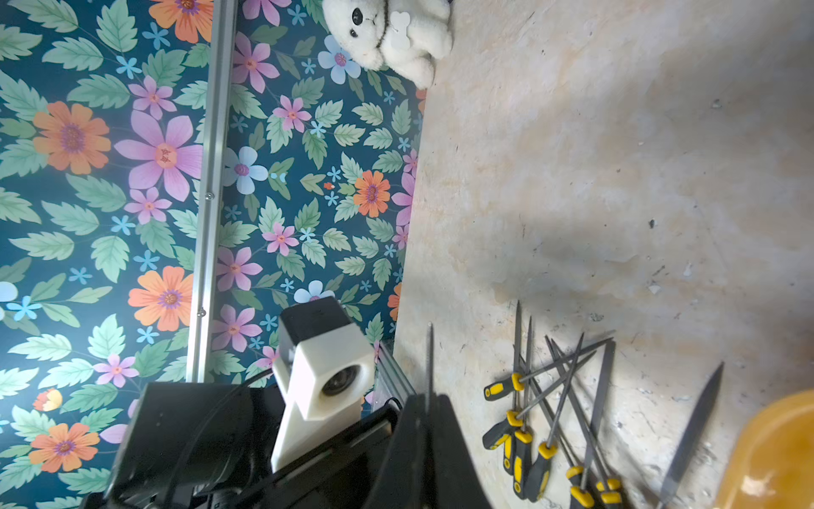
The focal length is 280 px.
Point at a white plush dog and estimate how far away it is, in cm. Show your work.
Position in the image: (383, 36)
Opposite edges: (339, 44), (451, 44)
Span in the image = 451 - 339 = 112 px
Real span: about 20.1 cm
Depth = focal length * real span / span in the image = 280 * 20.1 / 112 = 50.2 cm
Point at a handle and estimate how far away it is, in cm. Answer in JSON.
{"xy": [541, 469], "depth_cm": 27.6}
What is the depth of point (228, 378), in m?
0.607
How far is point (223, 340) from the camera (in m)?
0.590
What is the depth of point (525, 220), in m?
0.334
